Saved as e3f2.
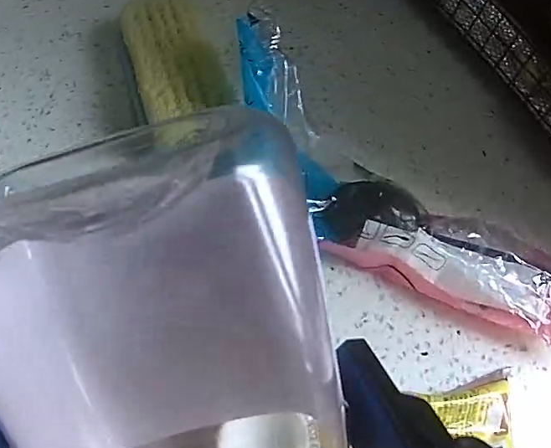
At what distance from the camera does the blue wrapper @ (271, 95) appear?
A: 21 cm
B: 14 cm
A

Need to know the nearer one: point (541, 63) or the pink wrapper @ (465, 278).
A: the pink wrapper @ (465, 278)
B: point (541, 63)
A

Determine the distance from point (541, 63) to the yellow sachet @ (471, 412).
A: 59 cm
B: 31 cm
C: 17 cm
C

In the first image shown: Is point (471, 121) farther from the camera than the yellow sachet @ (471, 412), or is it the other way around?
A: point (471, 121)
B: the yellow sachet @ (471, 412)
A

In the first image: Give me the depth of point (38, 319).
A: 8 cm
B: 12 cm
A

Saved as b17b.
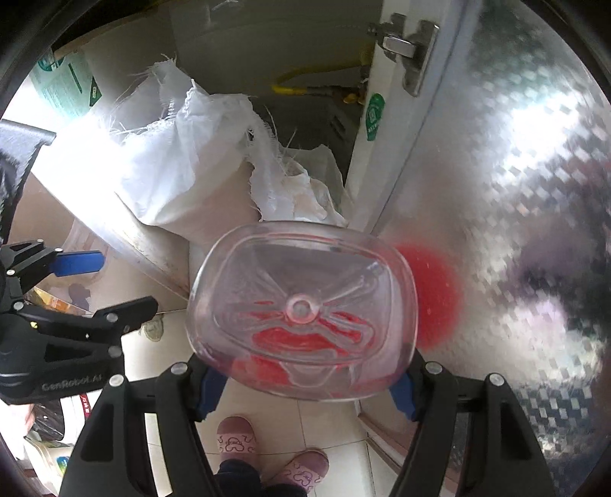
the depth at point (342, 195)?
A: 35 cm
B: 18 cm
A

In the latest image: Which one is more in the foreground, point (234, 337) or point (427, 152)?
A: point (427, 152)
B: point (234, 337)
B

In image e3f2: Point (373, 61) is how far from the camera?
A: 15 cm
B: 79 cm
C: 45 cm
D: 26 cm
D

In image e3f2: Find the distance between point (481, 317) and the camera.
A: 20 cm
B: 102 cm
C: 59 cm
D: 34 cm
A

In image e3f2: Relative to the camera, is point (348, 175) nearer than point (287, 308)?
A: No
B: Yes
A

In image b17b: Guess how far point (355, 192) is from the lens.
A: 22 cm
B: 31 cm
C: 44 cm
B

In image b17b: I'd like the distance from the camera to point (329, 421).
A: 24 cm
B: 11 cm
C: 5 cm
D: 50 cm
D

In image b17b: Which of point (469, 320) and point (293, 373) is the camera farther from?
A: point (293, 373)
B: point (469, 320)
B

